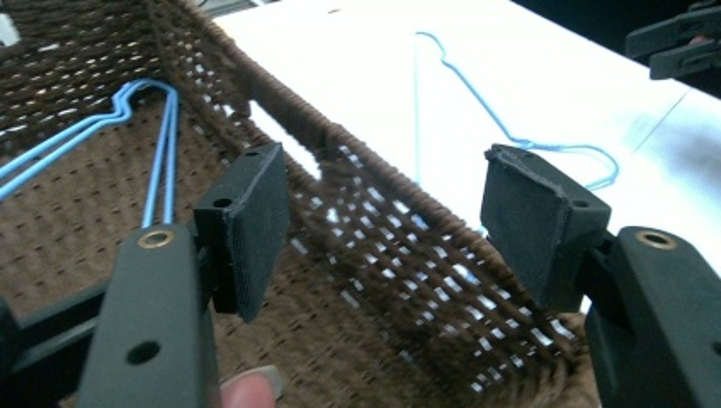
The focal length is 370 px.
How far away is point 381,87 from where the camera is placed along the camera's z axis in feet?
1.33

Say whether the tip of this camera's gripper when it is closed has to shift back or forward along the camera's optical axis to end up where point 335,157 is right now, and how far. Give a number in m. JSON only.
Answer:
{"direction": "forward", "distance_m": 0.084}

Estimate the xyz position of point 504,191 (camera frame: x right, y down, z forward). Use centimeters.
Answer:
(3.9, -0.4, 10.1)

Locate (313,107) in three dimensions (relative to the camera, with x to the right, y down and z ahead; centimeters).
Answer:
(-2.4, -5.0, 19.3)

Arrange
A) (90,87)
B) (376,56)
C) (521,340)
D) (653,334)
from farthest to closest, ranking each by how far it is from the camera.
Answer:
(376,56) > (90,87) > (521,340) > (653,334)

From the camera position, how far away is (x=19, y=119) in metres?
0.29

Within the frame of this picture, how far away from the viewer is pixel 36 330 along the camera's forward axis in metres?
0.06

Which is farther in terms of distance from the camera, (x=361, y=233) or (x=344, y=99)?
(x=344, y=99)

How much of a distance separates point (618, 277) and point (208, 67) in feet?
0.88

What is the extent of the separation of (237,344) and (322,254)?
77mm

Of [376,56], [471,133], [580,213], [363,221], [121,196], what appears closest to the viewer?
[580,213]

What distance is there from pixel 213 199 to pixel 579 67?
1.801 ft

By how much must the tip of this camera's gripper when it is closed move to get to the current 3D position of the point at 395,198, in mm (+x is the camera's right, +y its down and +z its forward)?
(11, 2, 64)

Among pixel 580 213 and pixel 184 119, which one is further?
pixel 184 119

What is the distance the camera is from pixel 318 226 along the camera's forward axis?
0.751 ft

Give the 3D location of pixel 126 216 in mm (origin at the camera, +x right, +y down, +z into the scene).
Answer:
(-167, 9, 262)

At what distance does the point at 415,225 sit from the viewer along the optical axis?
0.17 metres

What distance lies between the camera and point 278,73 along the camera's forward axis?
0.40 meters

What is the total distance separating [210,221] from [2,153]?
31.8 centimetres

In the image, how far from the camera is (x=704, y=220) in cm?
33.7

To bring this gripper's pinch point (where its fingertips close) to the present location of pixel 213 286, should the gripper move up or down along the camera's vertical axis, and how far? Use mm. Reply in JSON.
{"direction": "down", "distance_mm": 23}

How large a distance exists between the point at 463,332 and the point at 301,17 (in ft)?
1.57

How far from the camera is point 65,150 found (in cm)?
23.3

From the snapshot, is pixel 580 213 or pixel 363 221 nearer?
pixel 580 213

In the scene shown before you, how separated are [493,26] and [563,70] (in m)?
0.12

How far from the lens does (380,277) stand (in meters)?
0.20

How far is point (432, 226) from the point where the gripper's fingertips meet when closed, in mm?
61
